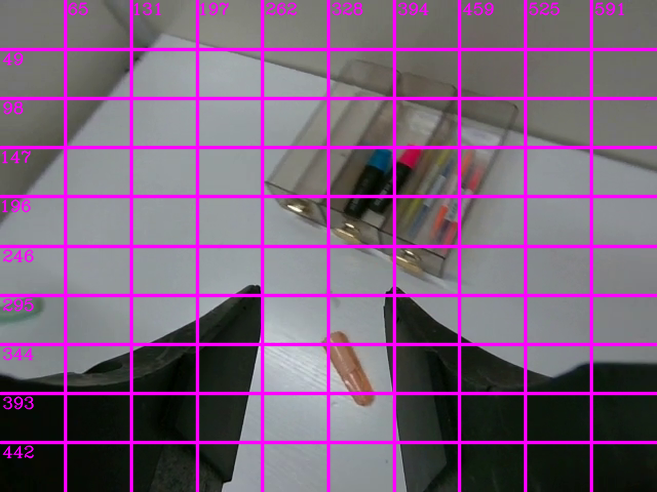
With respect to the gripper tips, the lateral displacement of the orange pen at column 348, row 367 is 0.017 m right.
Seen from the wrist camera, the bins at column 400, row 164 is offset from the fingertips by 0.087 m right.
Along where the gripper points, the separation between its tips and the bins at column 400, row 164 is 0.341 m.
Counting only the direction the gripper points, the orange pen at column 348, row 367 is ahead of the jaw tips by 0.101 m.
